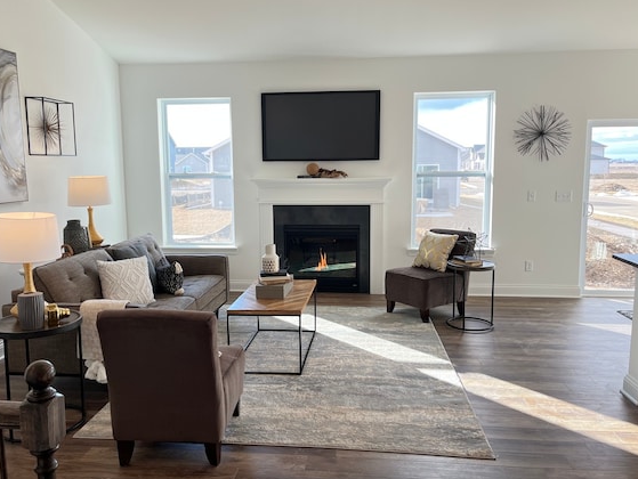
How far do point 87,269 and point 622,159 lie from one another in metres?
5.57

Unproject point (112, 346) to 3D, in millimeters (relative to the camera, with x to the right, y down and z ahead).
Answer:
(-967, 499, 2401)

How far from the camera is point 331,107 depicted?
592 centimetres

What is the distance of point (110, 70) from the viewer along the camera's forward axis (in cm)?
584

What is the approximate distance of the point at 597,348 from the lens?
431 centimetres

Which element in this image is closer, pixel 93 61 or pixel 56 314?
pixel 56 314

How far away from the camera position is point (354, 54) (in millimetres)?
5710

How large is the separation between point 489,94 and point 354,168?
1.71 m

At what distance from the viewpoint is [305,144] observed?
601cm

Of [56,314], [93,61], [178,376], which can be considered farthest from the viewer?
[93,61]

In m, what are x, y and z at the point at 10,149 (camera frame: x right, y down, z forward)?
(-2.52, -0.73, 4.15)

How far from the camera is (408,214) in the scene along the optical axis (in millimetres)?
6036

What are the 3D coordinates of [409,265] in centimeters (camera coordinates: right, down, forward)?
(105, 30, 607)

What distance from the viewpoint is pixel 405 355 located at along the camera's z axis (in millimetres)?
4088

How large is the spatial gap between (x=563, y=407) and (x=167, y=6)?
15.1 ft

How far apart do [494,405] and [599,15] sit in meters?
3.78

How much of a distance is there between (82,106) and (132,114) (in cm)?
87

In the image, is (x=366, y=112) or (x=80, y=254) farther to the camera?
(x=366, y=112)

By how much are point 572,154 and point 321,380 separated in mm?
3986

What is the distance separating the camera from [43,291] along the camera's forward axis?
3366 millimetres

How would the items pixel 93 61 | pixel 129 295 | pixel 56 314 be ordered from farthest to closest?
pixel 93 61, pixel 129 295, pixel 56 314

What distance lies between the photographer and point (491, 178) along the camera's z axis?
5930 millimetres
